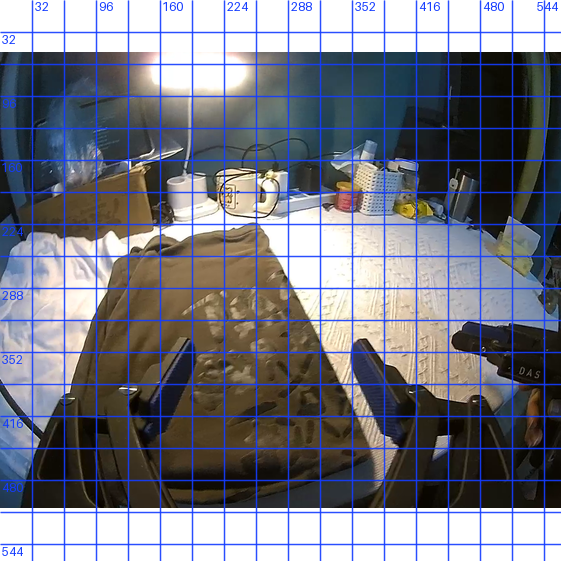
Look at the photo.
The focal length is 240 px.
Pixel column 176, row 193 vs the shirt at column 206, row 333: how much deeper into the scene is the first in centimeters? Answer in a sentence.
Subtracting the depth of the shirt at column 206, row 333 from that of pixel column 176, row 193 gives 22.7 cm.
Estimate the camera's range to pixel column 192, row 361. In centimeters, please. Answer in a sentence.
In this image, the depth of pixel column 192, row 361 is roughly 10.5 cm.
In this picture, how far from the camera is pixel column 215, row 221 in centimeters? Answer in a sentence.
The range from the camera to pixel column 215, row 221 is 45.8 cm.
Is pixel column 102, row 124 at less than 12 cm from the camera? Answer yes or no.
no
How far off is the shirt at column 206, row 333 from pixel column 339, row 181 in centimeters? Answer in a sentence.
Pixel column 339, row 181 and the shirt at column 206, row 333 are 51.5 cm apart.
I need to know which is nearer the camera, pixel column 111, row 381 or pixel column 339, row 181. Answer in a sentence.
Of pixel column 111, row 381 and pixel column 339, row 181, the shallower in depth is pixel column 111, row 381.
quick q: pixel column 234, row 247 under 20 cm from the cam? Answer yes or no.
no
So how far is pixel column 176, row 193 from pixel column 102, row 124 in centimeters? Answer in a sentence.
Pixel column 102, row 124 lies at a distance from pixel column 176, row 193 of about 22.8 cm.
